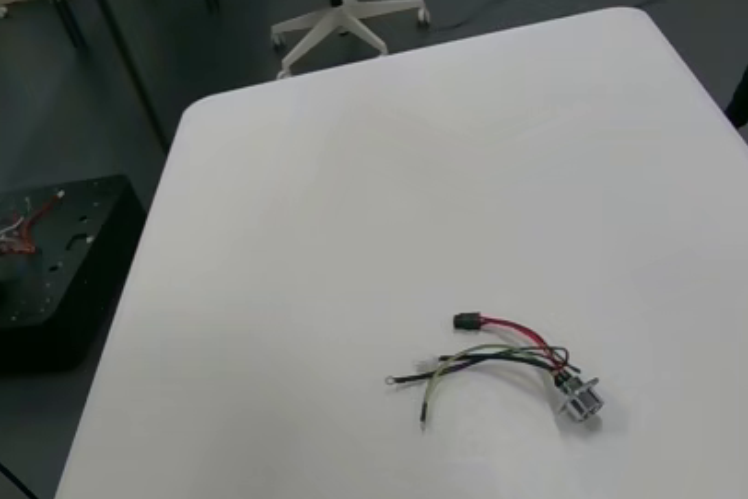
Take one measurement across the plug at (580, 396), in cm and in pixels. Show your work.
True span ≈ 2.9 cm
Opposite edges: (562, 396), (599, 396)
Span in the image = 599 - 562 = 37 px
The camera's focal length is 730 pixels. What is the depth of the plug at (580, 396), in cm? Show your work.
Depth = focal length * true span / span in the image = 730 * 2.9 / 37 = 57.2 cm
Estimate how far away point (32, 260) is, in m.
2.03
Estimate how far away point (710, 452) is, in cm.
54.1
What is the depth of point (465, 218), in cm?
81.6
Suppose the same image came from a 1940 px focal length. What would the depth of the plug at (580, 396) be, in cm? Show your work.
Depth = focal length * true span / span in the image = 1940 * 2.9 / 37 = 152.1 cm
